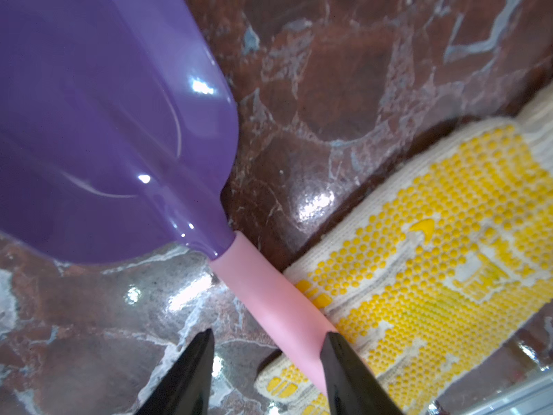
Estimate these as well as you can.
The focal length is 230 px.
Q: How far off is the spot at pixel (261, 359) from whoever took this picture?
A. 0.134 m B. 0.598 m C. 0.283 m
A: A.
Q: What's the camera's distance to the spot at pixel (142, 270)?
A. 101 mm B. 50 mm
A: A.
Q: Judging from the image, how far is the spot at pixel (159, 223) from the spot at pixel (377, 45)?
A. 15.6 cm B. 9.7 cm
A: B.
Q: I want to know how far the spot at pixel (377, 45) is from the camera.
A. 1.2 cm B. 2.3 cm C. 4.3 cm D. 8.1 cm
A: D.
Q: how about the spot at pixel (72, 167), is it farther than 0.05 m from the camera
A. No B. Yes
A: B.
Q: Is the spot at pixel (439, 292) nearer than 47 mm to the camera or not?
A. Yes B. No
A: B.
